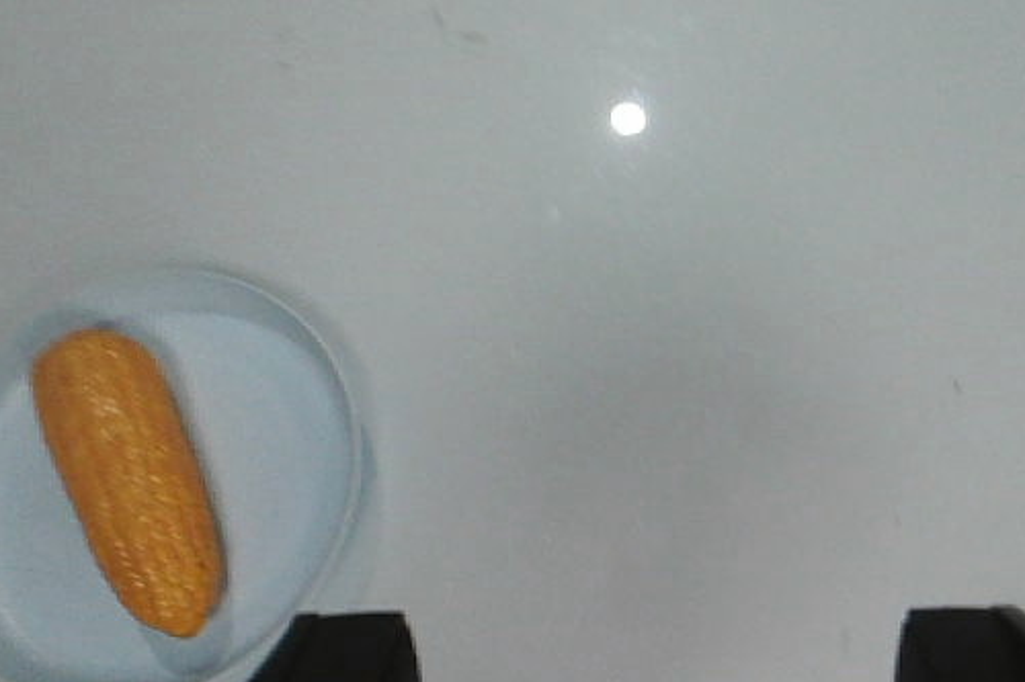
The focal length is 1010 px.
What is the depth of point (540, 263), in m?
0.445
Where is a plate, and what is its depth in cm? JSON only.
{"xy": [255, 377], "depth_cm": 44.1}
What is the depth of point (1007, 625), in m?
0.103
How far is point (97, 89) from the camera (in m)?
0.482
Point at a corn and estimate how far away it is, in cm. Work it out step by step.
Location: (113, 429)
Edges: (75, 332), (192, 635)
Span in pixels = sqrt((192 - 75)^2 + (635 - 332)^2) = 325 px
True span: about 13.2 cm
Depth = focal length * true span / span in pixels = 1010 * 13.2 / 325 = 41.0 cm
